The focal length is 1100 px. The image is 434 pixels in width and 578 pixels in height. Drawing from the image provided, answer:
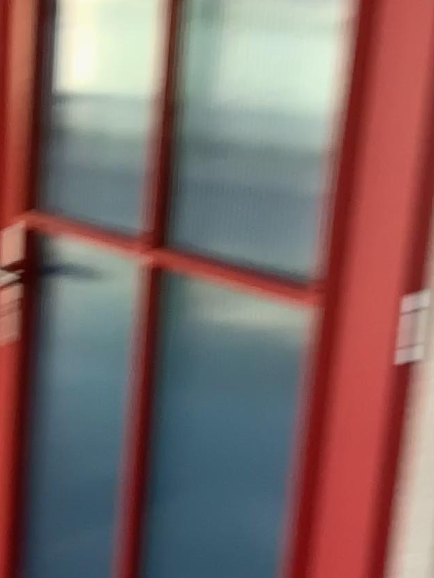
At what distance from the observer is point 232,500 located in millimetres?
1720

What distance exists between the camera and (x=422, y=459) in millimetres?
1274

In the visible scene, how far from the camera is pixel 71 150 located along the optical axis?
228 cm

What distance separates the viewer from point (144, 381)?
5.97 feet

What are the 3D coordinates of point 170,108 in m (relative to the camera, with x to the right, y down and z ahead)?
(-0.07, -0.28, 1.73)

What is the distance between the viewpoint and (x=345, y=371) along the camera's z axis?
4.85ft

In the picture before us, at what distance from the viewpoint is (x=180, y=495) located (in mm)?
1826

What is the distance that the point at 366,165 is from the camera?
1440 millimetres

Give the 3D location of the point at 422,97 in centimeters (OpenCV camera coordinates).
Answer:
(25, -23, 137)

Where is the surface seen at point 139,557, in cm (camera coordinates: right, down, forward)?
(-13, 46, 189)

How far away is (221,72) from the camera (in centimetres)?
170

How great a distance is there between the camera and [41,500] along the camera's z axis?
2.42 m
